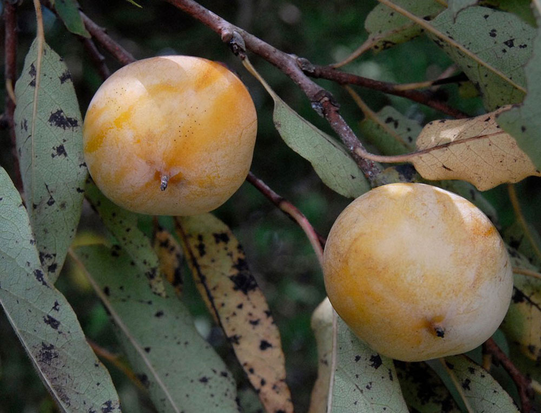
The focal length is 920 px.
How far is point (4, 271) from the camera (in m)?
0.184
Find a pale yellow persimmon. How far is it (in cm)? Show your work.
Position in the image: (417, 271)
Opposite edges: (331, 229), (503, 315)
Apparent size = √((503 - 331)² + (315 - 229)²) = 192 px
True size ≈ 3.7 cm
Depth = focal length · true size / apparent size = 920 · 3.7 / 192 = 17.7 cm
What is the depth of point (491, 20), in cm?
20.7
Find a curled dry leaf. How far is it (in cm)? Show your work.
Position in the image: (169, 258)
Opposite edges: (160, 228), (179, 295)
Apparent size = √((179 - 160)² + (295 - 228)²) = 70 px
True size ≈ 1.9 cm
Depth = focal length · true size / apparent size = 920 · 1.9 / 70 = 25.0 cm
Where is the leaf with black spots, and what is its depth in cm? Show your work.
Position in the image: (48, 153)
Opposite edges: (44, 43), (55, 279)
Apparent size = √((55 - 44)² + (279 - 43)²) = 236 px
True size ≈ 5.1 cm
Depth = focal length · true size / apparent size = 920 · 5.1 / 236 = 19.9 cm
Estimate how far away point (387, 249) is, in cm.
17.5
